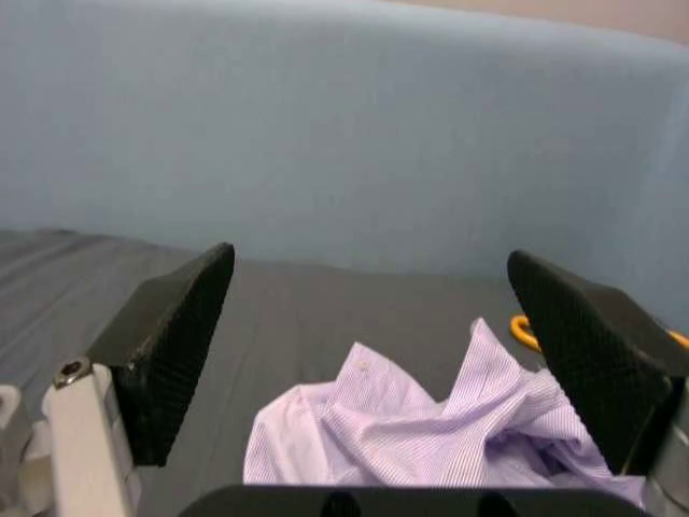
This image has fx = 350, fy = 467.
Q: depth from camera for the spot at (181, 201)
A: 67.2 centimeters
Q: Where in the image do you see the shirt, and how far from the camera (in centimetres)?
A: (431, 427), 28.2 centimeters
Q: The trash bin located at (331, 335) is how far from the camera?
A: not visible
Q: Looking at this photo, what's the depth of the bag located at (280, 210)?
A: no bag visible
Q: Is the spot at (423, 232) at a shallower depth than the spot at (551, 438)? Reply YES or NO.
A: NO
